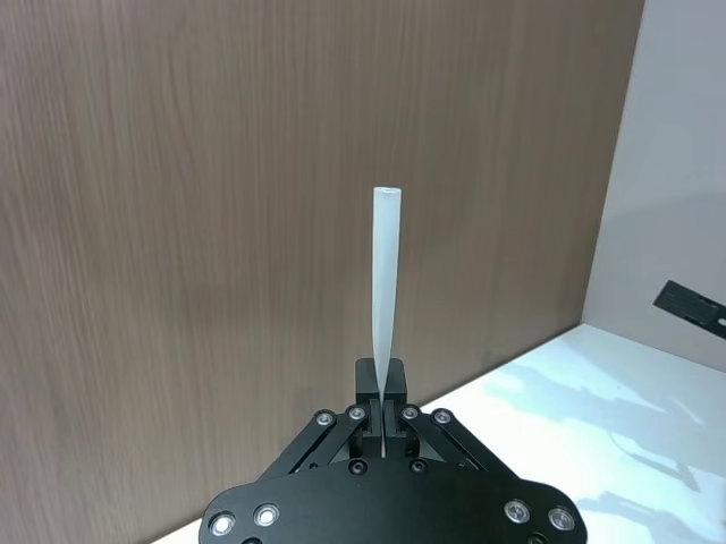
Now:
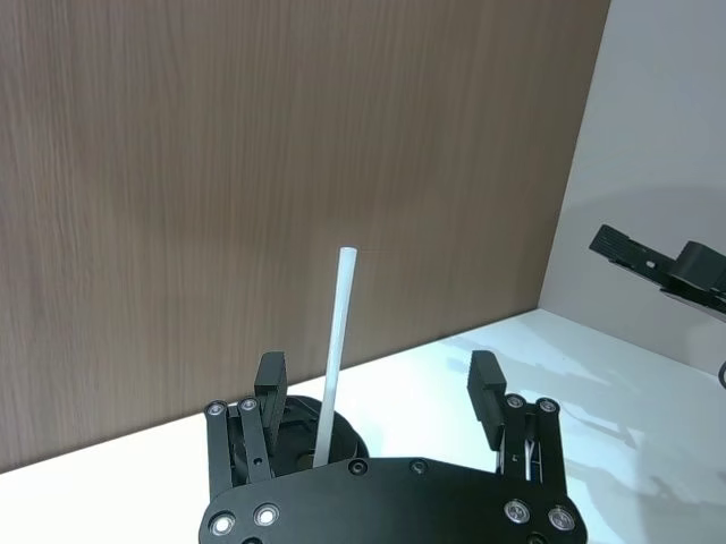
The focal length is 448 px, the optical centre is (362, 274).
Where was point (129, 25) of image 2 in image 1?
[133, 113]
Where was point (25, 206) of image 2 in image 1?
[38, 326]
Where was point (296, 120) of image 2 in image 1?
[321, 180]
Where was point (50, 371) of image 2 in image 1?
[82, 487]
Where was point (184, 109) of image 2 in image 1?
[200, 191]
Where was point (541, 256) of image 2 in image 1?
[582, 270]
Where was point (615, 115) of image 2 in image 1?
[657, 115]
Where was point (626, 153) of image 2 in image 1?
[672, 156]
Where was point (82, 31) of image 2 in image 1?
[82, 129]
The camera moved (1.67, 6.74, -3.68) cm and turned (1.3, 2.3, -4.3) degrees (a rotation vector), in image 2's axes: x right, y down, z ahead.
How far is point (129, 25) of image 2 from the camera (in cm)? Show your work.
Same point in image 1: (133, 113)
Lens distortion: small
With the camera's turn undone = (133, 113) rotated by (-1.3, -2.3, 4.3) degrees = (125, 104)
Shift in y = 104 - 25 = 79 px
Pixels from centre = 104 - 274 = -170 px
Depth = (focal length * move down - pixels from centre * move ahead) / shift = (448 * 6.74 - (-170) * (-3.68)) / 79 = (3019.52 - 625.6) / 79 = 2393.92 / 79 = 30.3 cm
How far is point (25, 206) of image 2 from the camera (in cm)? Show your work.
Same point in image 1: (38, 326)
Lens distortion: small
With the camera's turn undone = (38, 326) rotated by (-1.3, -2.3, 4.3) degrees = (5, 312)
Shift in y = 312 - 206 = 106 px
Pixels from centre = 312 - 274 = 38 px
Depth = (focal length * move down - pixels from centre * move ahead) / shift = (448 * 6.74 - 38 * (-3.68)) / 106 = (3019.52 - (-139.84)) / 106 = 3159.36 / 106 = 29.8 cm
